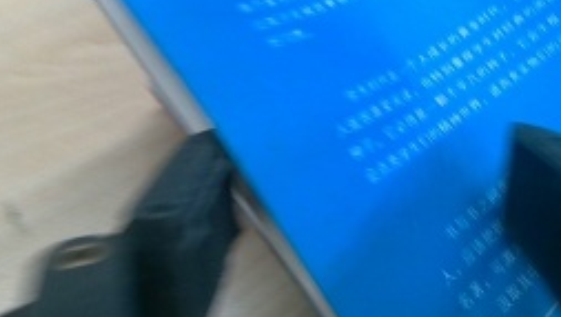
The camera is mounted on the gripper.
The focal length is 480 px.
- viewer distance to the point at (43, 304): 6 cm.
- the point at (111, 105) depth: 22 cm.
- nearer the camera, the point at (557, 96) or the point at (329, 222): The point at (329, 222).
- the point at (389, 63) z distance from camera: 11 cm.
- true distance the point at (43, 304) to the point at (329, 222): 5 cm.
- straight-line distance the point at (557, 96) to the point at (389, 63): 5 cm.
- the point at (80, 36) distance to camera: 24 cm.
